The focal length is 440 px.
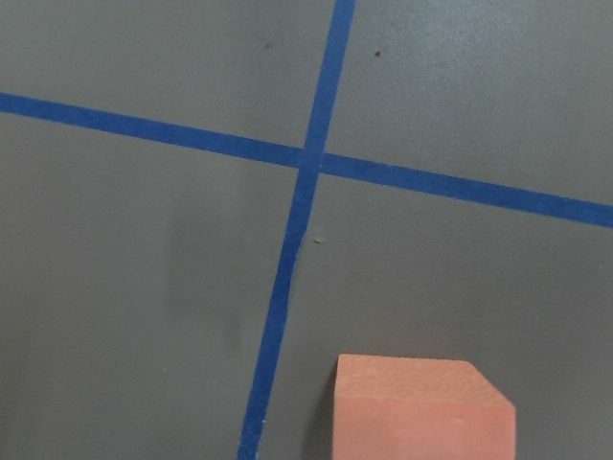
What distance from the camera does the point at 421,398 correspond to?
15.0 centimetres

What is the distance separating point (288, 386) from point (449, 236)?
10.6 centimetres

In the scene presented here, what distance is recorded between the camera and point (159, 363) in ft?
0.72

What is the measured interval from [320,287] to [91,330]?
0.12m

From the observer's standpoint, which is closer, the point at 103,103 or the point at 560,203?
the point at 560,203

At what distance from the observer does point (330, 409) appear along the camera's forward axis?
212 mm

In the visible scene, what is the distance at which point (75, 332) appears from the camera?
224 mm

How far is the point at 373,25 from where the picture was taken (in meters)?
0.21

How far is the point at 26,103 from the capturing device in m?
0.23

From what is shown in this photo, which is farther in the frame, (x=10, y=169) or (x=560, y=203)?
(x=10, y=169)

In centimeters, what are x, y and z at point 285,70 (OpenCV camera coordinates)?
(-1.0, -7.8, 21.8)

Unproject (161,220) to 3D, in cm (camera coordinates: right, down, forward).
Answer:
(-7.3, -0.4, 22.1)

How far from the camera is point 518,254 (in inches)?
8.13

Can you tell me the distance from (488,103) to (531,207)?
0.173 ft

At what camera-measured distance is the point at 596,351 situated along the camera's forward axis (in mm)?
202

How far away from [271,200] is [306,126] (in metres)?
0.04

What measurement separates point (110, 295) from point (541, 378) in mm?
212

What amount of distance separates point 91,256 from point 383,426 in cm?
16.4

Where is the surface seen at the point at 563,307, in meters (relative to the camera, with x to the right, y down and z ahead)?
(0.119, 0.036, 0.204)

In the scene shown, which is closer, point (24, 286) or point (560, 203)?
point (560, 203)

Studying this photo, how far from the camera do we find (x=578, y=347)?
203 millimetres
